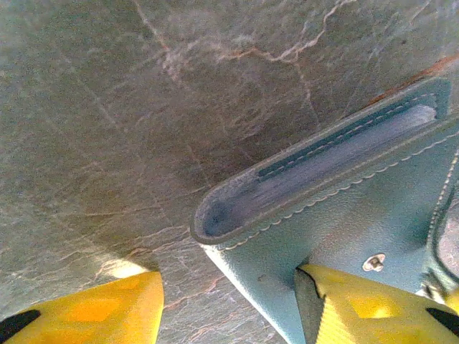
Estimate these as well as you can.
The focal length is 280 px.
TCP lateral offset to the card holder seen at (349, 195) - 3 cm to the right
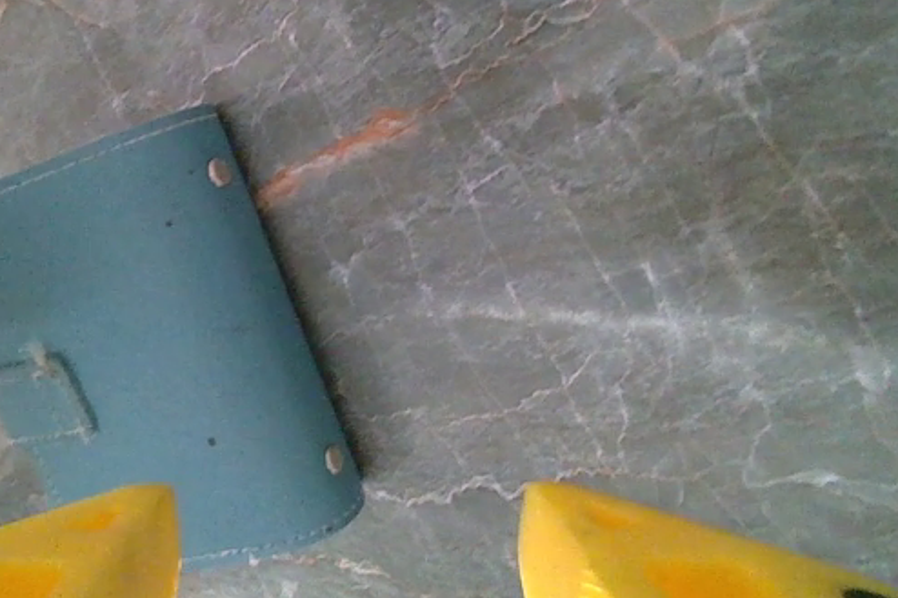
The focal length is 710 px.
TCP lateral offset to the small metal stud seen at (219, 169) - 3 cm to the left
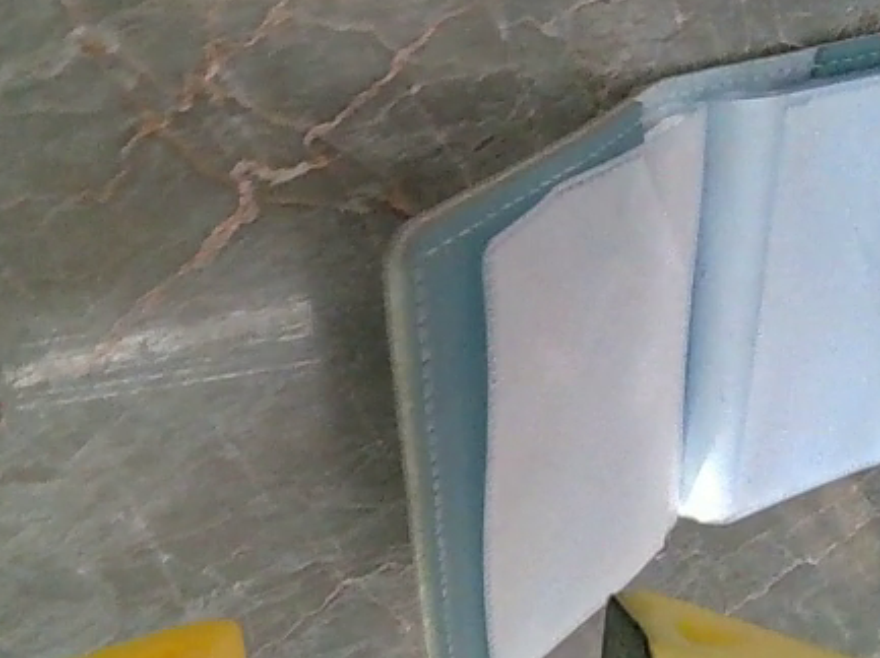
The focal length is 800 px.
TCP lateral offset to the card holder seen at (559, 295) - 2 cm to the right
